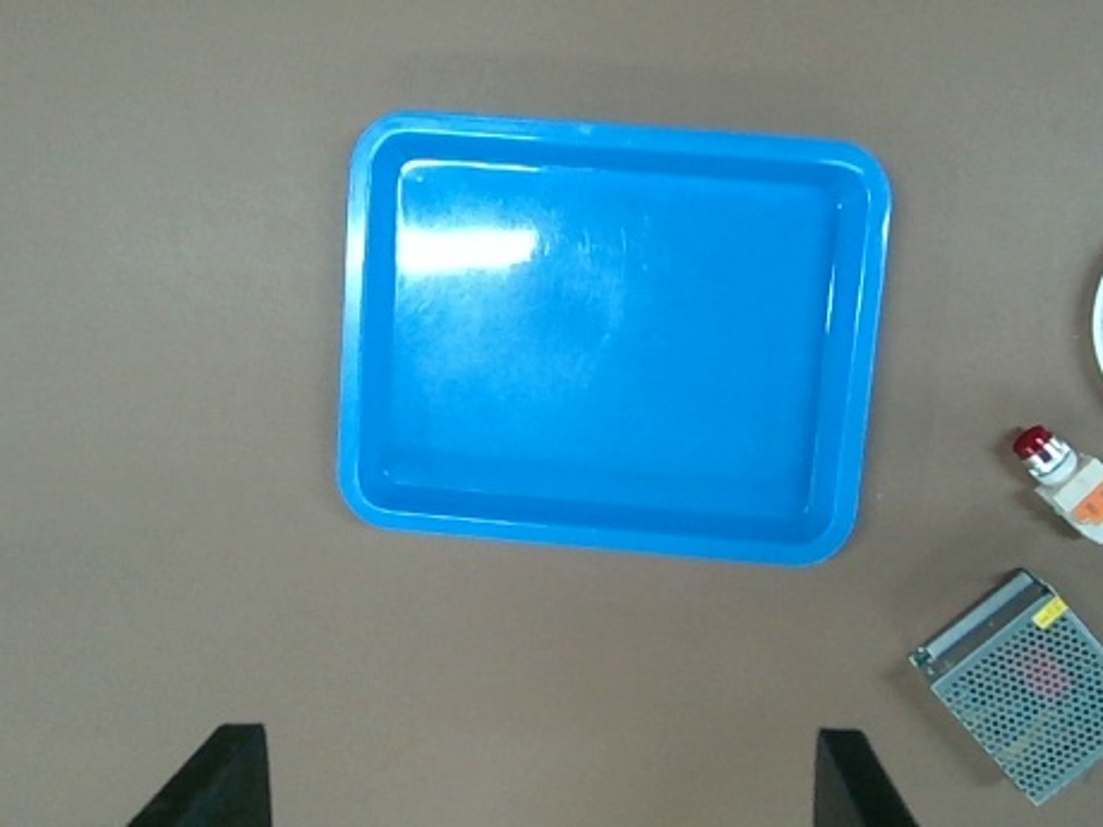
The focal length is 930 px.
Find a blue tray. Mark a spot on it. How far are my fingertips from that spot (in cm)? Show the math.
Where the fingertips would meet: at (541, 781), depth ≈ 16.4 cm
Blue tray: at (610, 324), depth ≈ 60.9 cm
Ahead = object depth - fingertip depth = 60.9 - 16.4 = 44.5 cm
Right of the fingertips ≈ 1.7 cm
Down from the fingertips ≈ -13.1 cm
Distance = sqrt(ahead^2 + right^2 + down^2) = sqrt(44.5^2 + 1.7^2 + (-13.1)^2) = 46.4 cm
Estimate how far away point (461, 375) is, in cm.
61.7
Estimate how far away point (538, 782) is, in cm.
65.3
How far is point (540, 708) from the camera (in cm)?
64.6
